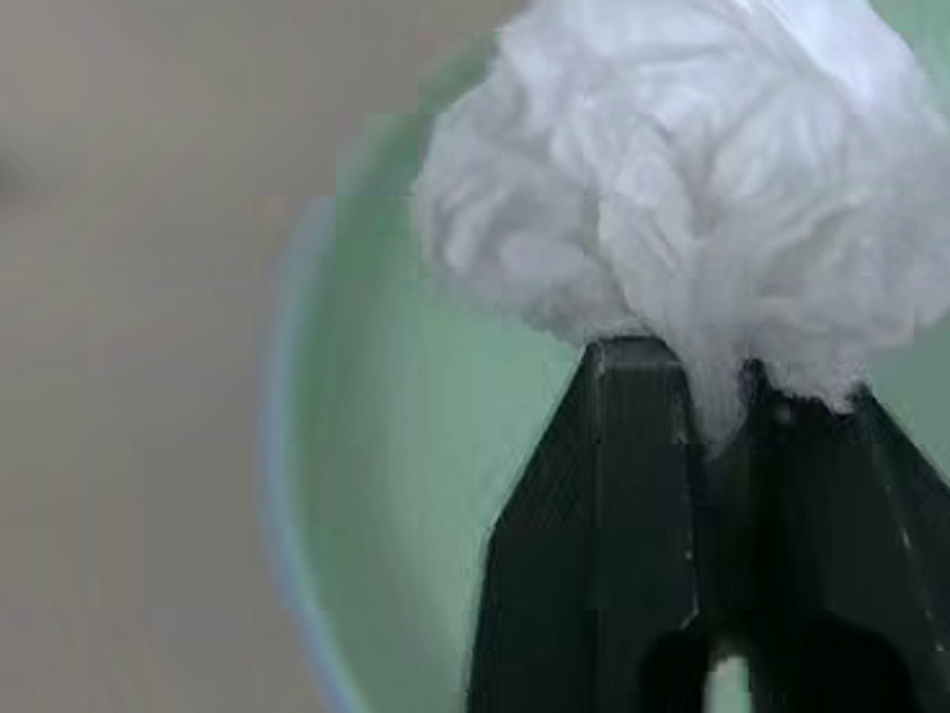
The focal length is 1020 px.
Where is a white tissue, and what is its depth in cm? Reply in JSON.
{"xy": [706, 158], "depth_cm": 9.0}
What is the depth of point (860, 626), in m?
0.064
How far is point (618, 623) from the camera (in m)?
0.063
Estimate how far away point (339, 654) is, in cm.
16.3
